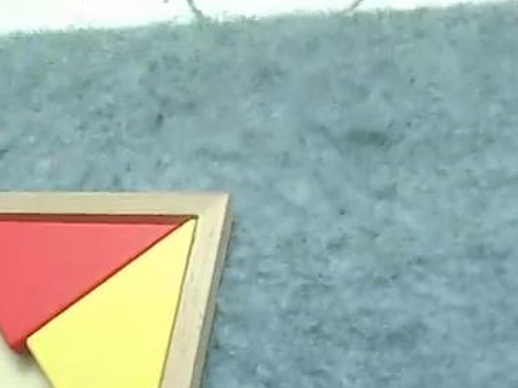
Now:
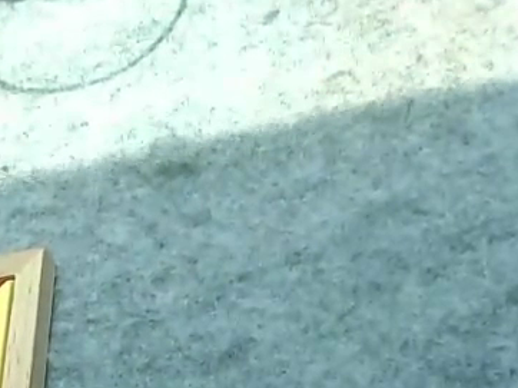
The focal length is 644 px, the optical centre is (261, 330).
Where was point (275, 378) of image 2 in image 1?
[441, 368]
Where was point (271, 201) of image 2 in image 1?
[461, 188]
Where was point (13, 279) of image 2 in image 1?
[196, 219]
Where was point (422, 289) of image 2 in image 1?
out of view
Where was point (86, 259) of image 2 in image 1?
[264, 212]
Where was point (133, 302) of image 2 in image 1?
[307, 264]
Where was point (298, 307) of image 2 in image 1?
[475, 302]
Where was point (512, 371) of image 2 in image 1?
out of view
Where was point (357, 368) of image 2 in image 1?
out of view
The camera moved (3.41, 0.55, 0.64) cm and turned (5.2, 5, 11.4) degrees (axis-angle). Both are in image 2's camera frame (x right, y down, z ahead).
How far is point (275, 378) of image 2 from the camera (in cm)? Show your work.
Match in image 1: (441, 368)
Lens distortion: small
With the camera's turn undone = (441, 368) rotated by (-5.2, -5, -11.4) degrees = (393, 395)
Disparity in x = 393 - 275 = 118 px
Pixels from centre = 393 - 261 = 132 px
Depth = (focal length × move right - pixels from centre × move ahead) / disparity = (644 × 3.41 - 132 × 0.64) / 118 = (2196.04 - 84.48) / 118 = 2111.56 / 118 = 17.9 cm
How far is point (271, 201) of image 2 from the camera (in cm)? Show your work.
Match in image 1: (461, 188)
Lens distortion: small
With the camera's turn undone = (461, 188) rotated by (-5.2, -5, -11.4) degrees = (373, 221)
Disparity in x = 373 - 271 = 102 px
Pixels from centre = 373 - 261 = 112 px
Depth = (focal length × move right - pixels from centre × move ahead) / disparity = (644 × 3.41 - 112 × 0.64) / 102 = (2196.04 - 71.68) / 102 = 2124.36 / 102 = 20.8 cm
